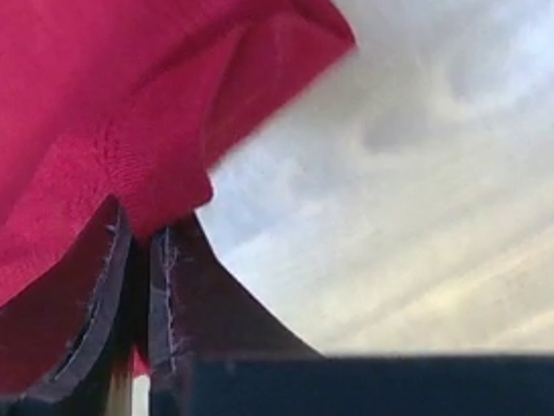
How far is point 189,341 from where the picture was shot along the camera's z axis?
0.082 meters

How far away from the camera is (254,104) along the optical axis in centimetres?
18.0

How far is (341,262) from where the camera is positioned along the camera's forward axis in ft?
0.686

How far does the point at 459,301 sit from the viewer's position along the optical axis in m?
0.213

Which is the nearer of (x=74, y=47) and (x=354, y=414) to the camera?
(x=354, y=414)

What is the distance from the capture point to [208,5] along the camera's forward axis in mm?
179

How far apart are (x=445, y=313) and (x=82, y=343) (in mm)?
148

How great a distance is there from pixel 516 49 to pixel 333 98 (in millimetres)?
42

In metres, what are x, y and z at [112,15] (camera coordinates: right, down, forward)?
(-0.038, -0.045, 0.181)

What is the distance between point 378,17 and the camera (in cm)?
18.1

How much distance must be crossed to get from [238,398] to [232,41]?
0.491 feet

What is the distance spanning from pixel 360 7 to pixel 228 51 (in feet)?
0.104

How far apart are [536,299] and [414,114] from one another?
58 mm

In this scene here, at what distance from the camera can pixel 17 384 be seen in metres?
0.067

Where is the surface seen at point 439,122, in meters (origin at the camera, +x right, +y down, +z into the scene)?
(0.037, -0.020, 0.192)

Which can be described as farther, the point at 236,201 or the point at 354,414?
the point at 236,201

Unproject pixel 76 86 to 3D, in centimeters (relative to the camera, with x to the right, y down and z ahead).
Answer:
(-4.9, -2.9, 18.9)

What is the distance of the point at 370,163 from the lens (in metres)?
0.197

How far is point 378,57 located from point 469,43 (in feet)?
0.066

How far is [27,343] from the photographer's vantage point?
0.261 ft
